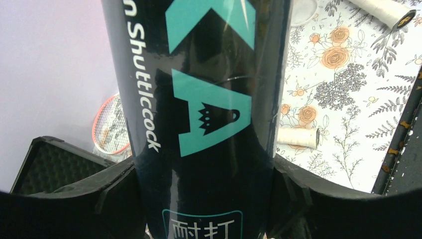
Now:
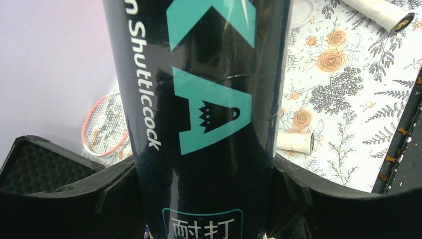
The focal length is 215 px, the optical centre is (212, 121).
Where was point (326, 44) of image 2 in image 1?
[330, 41]
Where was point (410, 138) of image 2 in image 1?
[411, 131]
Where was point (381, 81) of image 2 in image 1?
[384, 77]
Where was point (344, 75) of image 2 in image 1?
[348, 72]
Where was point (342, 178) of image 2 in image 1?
[346, 170]
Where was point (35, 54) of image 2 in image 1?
[45, 57]
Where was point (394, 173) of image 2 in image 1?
[397, 164]
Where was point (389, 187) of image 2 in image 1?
[392, 178]
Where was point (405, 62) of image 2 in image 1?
[407, 58]
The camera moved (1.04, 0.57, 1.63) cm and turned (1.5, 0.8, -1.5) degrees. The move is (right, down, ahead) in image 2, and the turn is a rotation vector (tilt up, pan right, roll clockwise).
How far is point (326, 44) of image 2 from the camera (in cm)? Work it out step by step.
Same point in image 1: (330, 41)
Lens distortion: small
With the camera's turn undone = (330, 41) rotated by (-1.5, -0.8, 1.5) degrees = (327, 51)
Disparity in y = 51 - 44 = 7 px, too small to triangulate
Depth ≈ 35.4 cm
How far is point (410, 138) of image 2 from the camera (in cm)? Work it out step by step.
Same point in image 1: (411, 131)
Lens distortion: small
With the camera's turn undone = (411, 131) rotated by (-1.5, -0.8, 1.5) degrees = (405, 142)
Disparity in x = 405 - 410 = -5 px, too small to triangulate
Depth ≈ 26.2 cm
